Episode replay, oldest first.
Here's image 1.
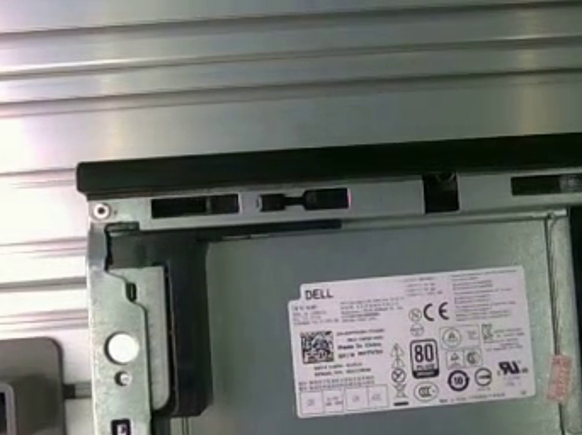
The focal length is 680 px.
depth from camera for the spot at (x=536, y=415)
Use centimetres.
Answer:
about 21.2 cm
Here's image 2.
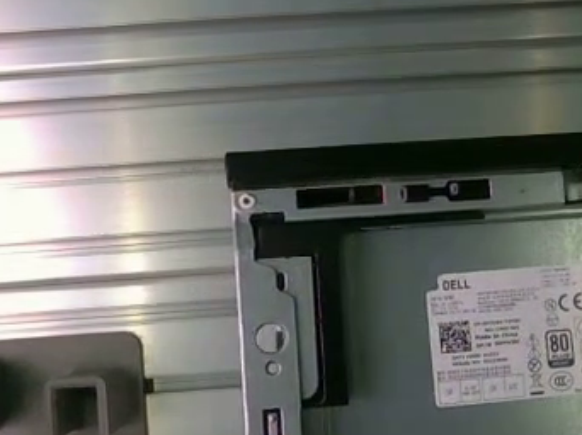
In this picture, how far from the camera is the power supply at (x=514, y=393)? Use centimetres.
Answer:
about 21.3 cm
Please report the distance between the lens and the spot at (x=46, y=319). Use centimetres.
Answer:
about 36.9 cm
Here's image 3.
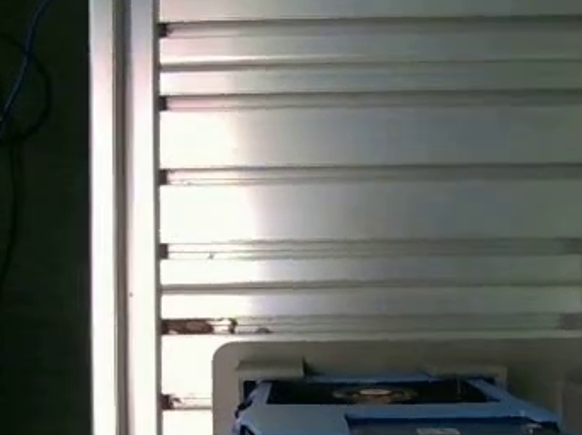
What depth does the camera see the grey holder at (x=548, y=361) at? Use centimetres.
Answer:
about 34.4 cm
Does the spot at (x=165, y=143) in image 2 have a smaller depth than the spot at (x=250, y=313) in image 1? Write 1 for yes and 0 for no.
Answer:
0
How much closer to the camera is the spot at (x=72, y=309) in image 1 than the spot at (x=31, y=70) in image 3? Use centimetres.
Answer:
86.9 cm
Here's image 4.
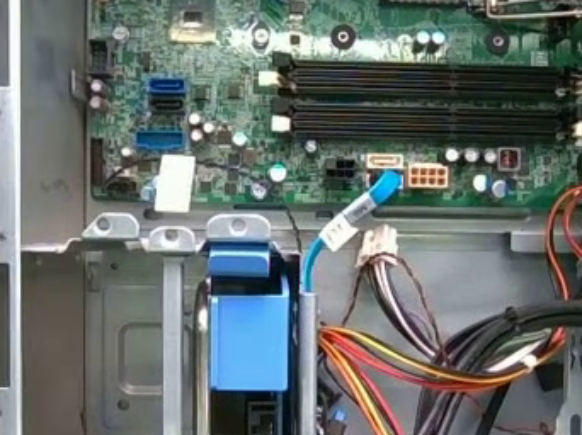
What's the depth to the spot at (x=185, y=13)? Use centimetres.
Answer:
about 32.4 cm
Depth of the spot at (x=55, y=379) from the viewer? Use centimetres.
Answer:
about 27.4 cm
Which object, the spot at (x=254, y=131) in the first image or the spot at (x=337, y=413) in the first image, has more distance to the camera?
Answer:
the spot at (x=254, y=131) in the first image
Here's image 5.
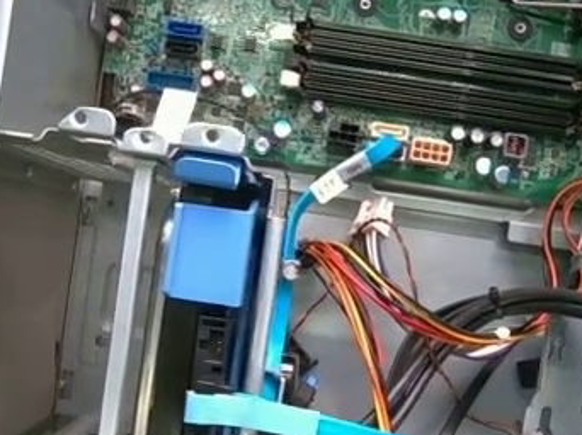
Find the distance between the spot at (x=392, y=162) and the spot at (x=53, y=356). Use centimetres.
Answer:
about 18.8 cm
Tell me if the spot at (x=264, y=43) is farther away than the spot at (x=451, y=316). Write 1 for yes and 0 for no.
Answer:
1
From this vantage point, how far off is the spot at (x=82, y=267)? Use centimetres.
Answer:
about 34.1 cm
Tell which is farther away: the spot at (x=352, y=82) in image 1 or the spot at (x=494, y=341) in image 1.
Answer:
the spot at (x=352, y=82) in image 1
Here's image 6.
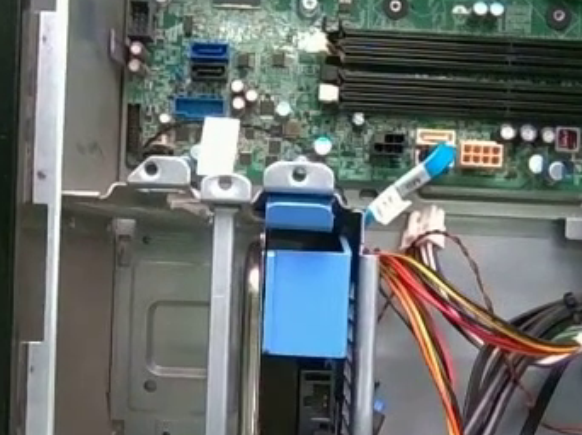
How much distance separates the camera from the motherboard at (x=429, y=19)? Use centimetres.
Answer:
about 31.6 cm
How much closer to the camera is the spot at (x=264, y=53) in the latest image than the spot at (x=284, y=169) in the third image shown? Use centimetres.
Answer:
4.9 cm
